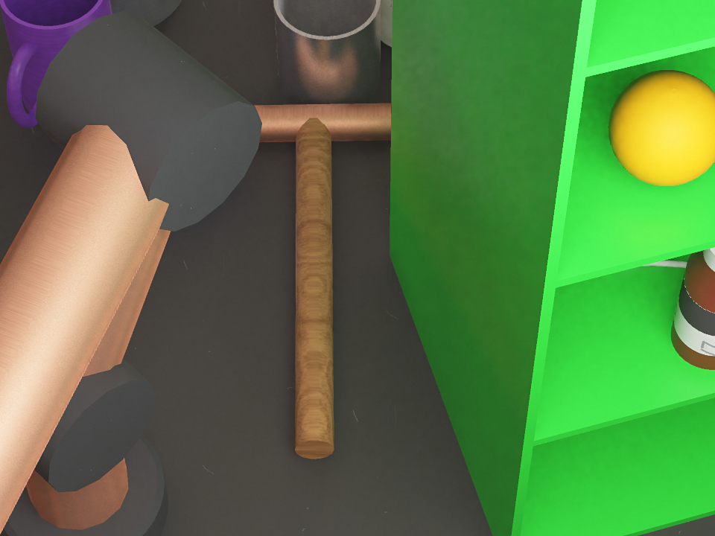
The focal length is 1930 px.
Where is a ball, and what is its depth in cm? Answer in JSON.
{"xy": [664, 127], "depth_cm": 91.1}
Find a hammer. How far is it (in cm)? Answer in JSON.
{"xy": [317, 249], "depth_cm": 129.7}
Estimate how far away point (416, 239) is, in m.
1.213
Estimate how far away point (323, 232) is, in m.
1.307
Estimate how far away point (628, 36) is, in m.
0.801
